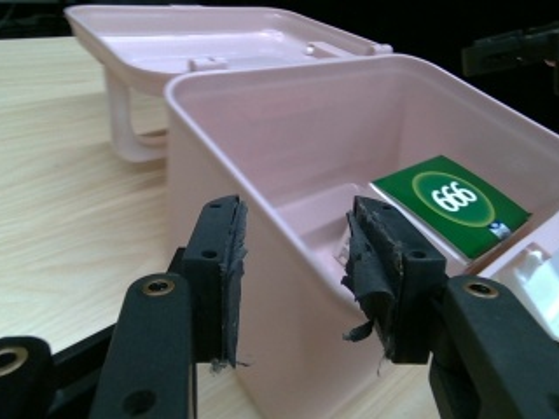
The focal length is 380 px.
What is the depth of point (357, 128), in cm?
30.8
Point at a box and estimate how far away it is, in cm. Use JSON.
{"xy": [292, 130], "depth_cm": 26.9}
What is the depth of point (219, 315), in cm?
7.6
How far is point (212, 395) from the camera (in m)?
0.204
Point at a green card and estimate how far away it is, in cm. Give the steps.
Position in the image: (465, 208)
Opposite edges: (409, 168), (503, 238)
Size in the image = √((503 - 409)² + (238 - 168)²) = 117 px
True size ≈ 7.2 cm
Depth = focal length × true size / size in the image = 380 × 7.2 / 117 = 23.4 cm
